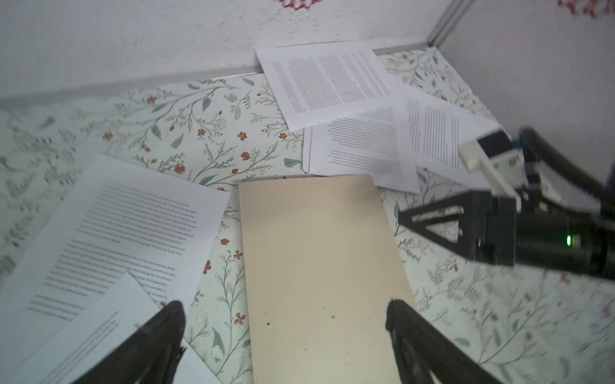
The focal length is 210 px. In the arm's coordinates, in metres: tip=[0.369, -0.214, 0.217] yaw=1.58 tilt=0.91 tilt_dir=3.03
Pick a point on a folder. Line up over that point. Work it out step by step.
Folder: at (319, 266)
Spot straight below the gripper: (262, 302)
Offset right in the picture ≈ 0.081 m
Offset up in the picture ≈ 0.043 m
Picture right, in the arm's axes = (cos(yaw), sin(yaw)) = (cos(1.58), sin(1.58)) = (-0.009, 1.000)
Picture up, in the arm's axes = (-sin(yaw), cos(yaw)) = (-1.000, -0.009)
Move = offset right × picture right + offset up × picture up = 0.081 × (-0.009, 1.000) + 0.043 × (-1.000, -0.009) = (-0.044, 0.081) m
Goal = tip + move = (0.369, -0.214) + (-0.044, 0.081) = (0.325, -0.133) m
Distance to move = √((-0.044)² + 0.081²) = 0.092 m
Lined up to begin with (within 0.02 m)? 0.092 ≥ 0.02, so no
